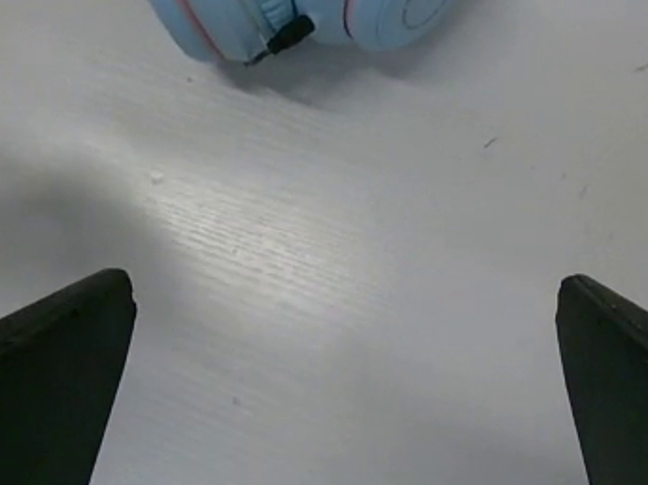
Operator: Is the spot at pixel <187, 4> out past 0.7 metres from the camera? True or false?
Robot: false
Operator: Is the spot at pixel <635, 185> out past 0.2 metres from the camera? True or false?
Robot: true
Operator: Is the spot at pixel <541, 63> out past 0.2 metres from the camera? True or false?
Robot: true
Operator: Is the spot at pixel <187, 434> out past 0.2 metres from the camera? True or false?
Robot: true
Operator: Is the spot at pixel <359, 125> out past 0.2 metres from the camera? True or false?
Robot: true
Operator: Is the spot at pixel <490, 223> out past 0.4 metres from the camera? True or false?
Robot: false
